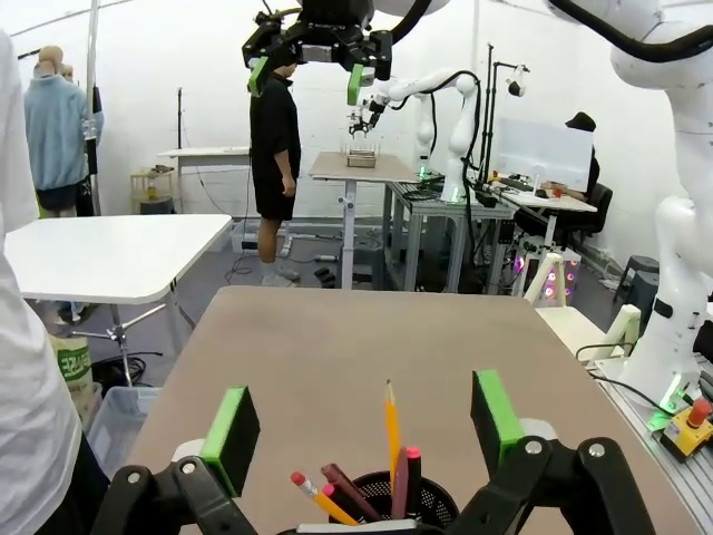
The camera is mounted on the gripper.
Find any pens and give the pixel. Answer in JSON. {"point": [392, 428]}
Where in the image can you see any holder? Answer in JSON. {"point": [379, 499]}
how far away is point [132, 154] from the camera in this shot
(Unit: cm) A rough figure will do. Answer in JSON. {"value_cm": 370}
